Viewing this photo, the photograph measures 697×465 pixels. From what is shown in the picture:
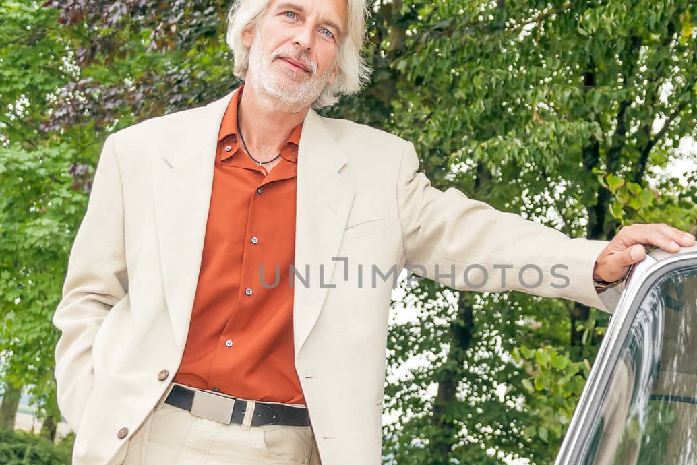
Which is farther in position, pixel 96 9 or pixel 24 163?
pixel 24 163

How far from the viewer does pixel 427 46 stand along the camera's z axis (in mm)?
8311

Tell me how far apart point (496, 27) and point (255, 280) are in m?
6.37

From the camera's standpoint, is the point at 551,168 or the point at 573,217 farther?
the point at 573,217

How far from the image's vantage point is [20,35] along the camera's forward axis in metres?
14.6

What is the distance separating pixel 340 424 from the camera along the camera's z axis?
251 cm

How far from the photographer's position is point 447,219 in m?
2.73

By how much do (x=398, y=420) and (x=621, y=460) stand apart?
11.5 meters

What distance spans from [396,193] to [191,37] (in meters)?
6.19

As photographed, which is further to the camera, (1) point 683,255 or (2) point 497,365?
(2) point 497,365

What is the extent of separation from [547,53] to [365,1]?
6.86 m

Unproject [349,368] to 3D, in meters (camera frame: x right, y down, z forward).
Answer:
(0.00, 0.35, 2.53)

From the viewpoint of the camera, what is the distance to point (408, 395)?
1334 cm

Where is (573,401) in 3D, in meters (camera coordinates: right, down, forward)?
(1.17, 0.88, 5.06)

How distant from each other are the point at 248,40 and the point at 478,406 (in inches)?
412

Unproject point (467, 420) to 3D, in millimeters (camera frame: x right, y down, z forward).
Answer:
(1572, 2483, 12897)

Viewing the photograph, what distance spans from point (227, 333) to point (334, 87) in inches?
39.9

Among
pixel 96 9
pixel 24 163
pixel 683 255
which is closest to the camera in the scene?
pixel 683 255

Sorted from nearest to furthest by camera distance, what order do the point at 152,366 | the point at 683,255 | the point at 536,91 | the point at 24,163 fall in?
the point at 683,255, the point at 152,366, the point at 536,91, the point at 24,163

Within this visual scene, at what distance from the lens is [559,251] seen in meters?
2.52

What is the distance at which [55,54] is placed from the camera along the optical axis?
49.5 feet

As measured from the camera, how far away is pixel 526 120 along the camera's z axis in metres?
8.63

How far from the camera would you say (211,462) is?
2.52 metres
